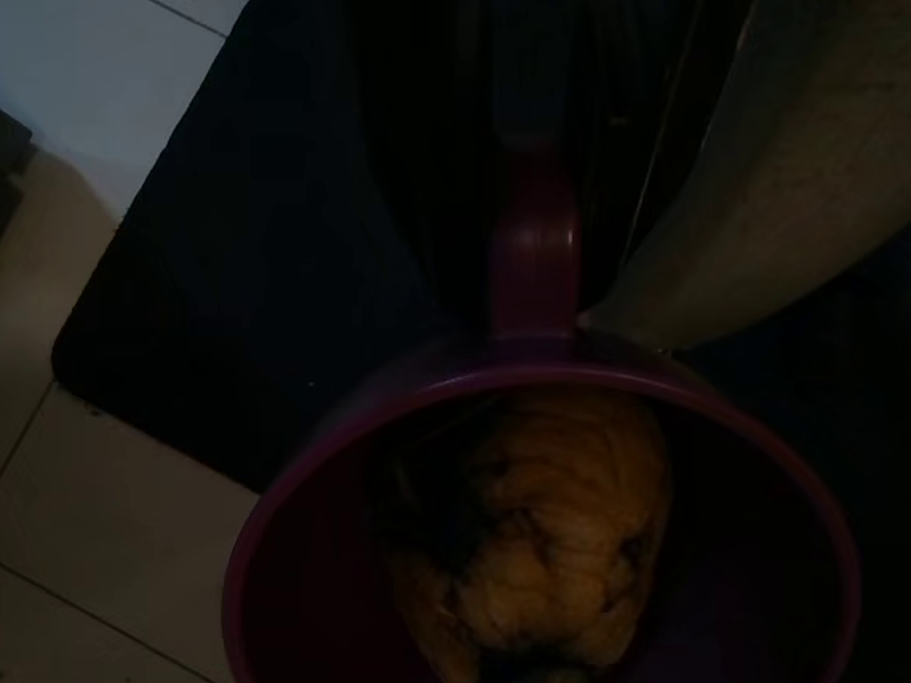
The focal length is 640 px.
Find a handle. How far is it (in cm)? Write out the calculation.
Position in the image: (534, 253)
Edges: (493, 243), (577, 243)
Apparent size = 577 - 493 = 84 px
Physical size: about 1.1 cm
Depth = focal length * physical size / apparent size = 640 * 1.1 / 84 = 8.4 cm
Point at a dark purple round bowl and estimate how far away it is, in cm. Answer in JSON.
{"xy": [739, 650], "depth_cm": 12.7}
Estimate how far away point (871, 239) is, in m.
0.15
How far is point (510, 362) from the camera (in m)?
0.08
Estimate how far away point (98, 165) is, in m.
0.56
